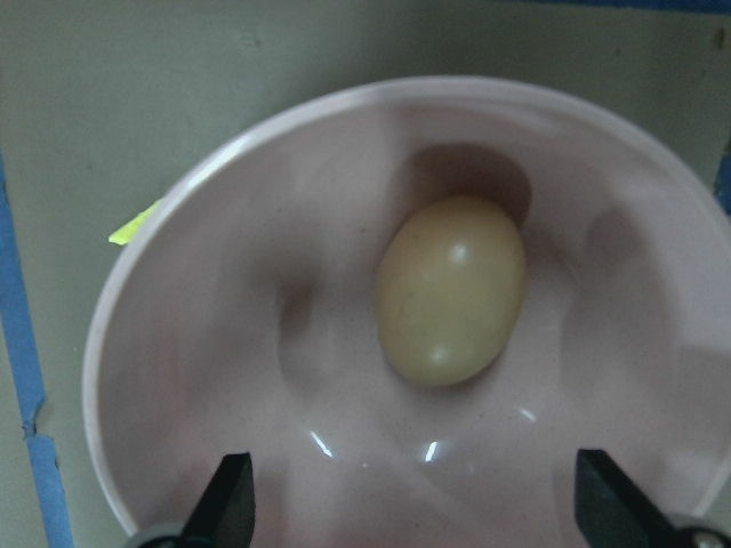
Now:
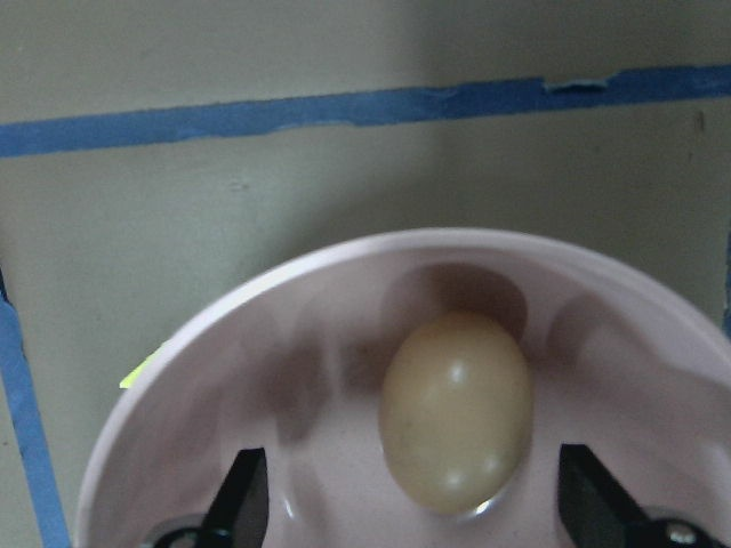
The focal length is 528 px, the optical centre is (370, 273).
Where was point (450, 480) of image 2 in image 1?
[441, 354]
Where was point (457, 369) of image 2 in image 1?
[461, 247]
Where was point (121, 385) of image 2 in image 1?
[111, 239]
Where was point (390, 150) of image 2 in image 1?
[414, 22]
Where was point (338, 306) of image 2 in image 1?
[345, 179]
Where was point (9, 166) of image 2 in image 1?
out of view
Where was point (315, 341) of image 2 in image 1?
[317, 214]
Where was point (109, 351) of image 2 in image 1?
[98, 203]
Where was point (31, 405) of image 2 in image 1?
[11, 252]
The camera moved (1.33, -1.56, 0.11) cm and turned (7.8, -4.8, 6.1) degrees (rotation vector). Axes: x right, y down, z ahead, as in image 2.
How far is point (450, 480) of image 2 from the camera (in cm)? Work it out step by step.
Same point in image 1: (441, 354)
Lens distortion: small
Without the rotation = (441, 354) rotated by (-7.8, 4.8, -6.1) degrees = (502, 421)
Shift in y = 421 - 480 = -59 px
Pixels from centre = 421 - 273 = 148 px
Depth = (focal length * move down - pixels from centre * move ahead) / shift = (528 * (-1.56) - 148 * 0.11) / (-59) = (-823.68 - 16.28) / (-59) = -839.96 / (-59) = 14.2 cm
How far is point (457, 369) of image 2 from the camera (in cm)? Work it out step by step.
Same point in image 1: (461, 247)
Lens distortion: small
Without the rotation = (461, 247) rotated by (-7.8, 4.8, -6.1) degrees = (508, 307)
Shift in y = 307 - 369 = -62 px
Pixels from centre = 307 - 273 = 34 px
Depth = (focal length * move down - pixels from centre * move ahead) / shift = (528 * (-1.56) - 34 * 0.11) / (-62) = (-823.68 - 3.74) / (-62) = -827.42 / (-62) = 13.3 cm
